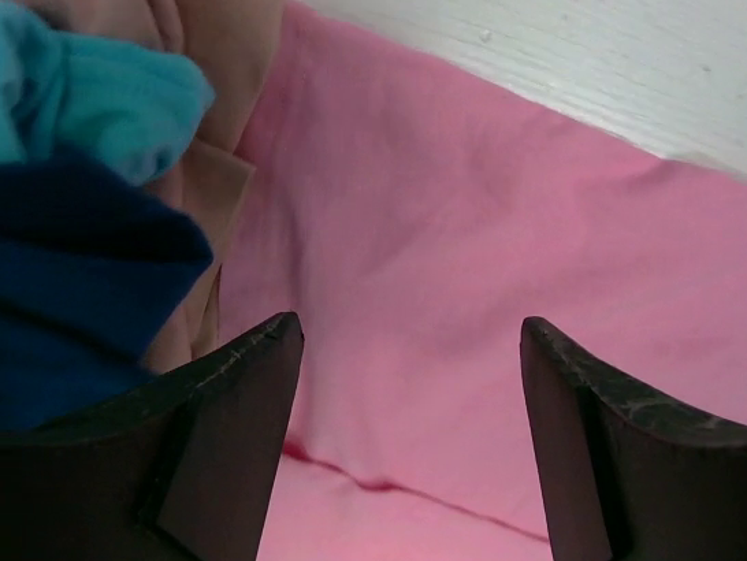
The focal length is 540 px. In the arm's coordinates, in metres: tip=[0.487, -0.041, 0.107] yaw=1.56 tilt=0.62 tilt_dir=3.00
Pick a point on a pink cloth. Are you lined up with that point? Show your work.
Pink cloth: at (427, 208)
Where the gripper would land if it went straight down: (399, 254)
Error right in the picture ≈ 0.013 m
Error up in the picture ≈ 0.019 m
Picture right, in the arm's axes = (cos(yaw), sin(yaw)) = (cos(1.56), sin(1.56)) = (0.011, 1.000)
Picture up, in the arm's axes = (-sin(yaw), cos(yaw)) = (-1.000, 0.011)
Move = error right × picture right + error up × picture up = 0.013 × (0.011, 1.000) + 0.019 × (-1.000, 0.011) = (-0.019, 0.013) m
Goal = tip + move = (0.487, -0.041) + (-0.019, 0.013) = (0.468, -0.028) m
Length of the move = √((-0.019)² + 0.013²) = 0.023 m
Lined up (within 0.02 m)? 0.023 ≥ 0.02, so no
